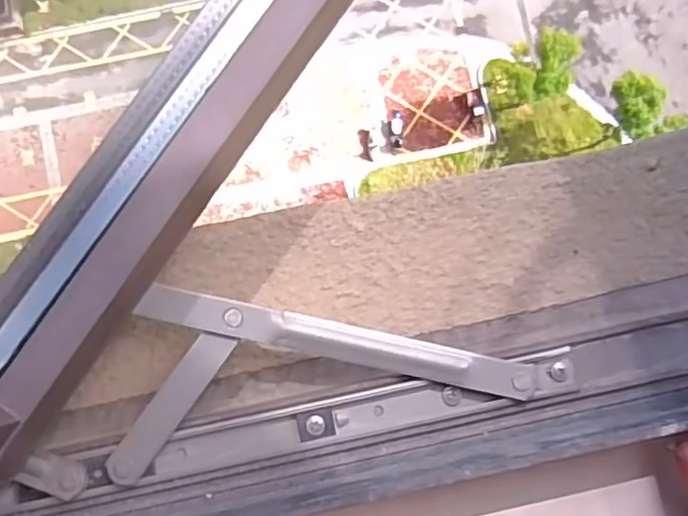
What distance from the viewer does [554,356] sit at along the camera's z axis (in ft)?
1.04

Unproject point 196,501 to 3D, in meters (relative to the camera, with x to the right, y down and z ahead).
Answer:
(-0.073, 0.120, 0.305)

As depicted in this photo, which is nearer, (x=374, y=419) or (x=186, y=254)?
(x=374, y=419)

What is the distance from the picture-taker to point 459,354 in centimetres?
31.1

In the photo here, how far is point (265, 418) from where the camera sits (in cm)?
30.9

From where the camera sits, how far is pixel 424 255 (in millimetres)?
351

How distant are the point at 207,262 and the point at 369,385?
0.11m

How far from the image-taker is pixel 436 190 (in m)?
0.36

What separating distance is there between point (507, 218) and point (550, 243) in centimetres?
2.7

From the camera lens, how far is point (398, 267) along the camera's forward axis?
13.76 inches

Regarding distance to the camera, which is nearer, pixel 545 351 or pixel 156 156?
pixel 156 156

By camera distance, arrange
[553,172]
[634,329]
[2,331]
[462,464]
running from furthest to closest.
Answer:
[553,172]
[634,329]
[462,464]
[2,331]

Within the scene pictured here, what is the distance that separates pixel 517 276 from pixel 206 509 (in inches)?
7.96

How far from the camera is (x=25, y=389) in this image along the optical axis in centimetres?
25.7

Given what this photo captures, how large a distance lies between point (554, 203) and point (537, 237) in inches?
0.89

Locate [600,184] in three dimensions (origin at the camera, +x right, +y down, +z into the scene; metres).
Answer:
(0.144, -0.041, 0.364)

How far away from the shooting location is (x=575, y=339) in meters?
0.32

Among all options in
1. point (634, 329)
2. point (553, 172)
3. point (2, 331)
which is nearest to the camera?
point (2, 331)

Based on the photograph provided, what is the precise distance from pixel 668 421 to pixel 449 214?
14.7 centimetres

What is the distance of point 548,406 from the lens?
320mm

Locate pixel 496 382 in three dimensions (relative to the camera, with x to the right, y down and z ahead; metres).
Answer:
(0.074, 0.061, 0.310)

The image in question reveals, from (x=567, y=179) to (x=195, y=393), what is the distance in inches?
9.24
